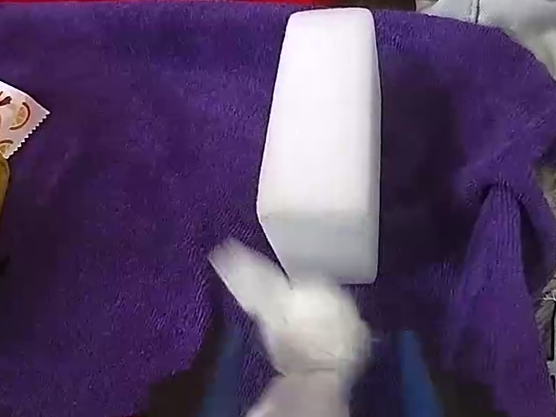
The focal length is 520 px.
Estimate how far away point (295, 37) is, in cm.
16.3
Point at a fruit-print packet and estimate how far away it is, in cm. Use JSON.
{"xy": [0, 111], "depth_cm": 23.0}
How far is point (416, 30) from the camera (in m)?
0.193
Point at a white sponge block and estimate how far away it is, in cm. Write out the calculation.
Location: (326, 154)
Edge pixels: (264, 143), (380, 146)
Size in pixels = √((380 - 264)² + (146 - 143)²) = 116 px
Real size ≈ 3.3 cm
Distance = focal length · real size / size in pixels = 520 · 3.3 / 116 = 14.8 cm
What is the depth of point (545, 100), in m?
0.163
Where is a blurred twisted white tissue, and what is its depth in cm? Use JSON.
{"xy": [293, 387], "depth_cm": 13.2}
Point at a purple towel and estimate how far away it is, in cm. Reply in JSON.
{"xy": [109, 102], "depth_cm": 23.3}
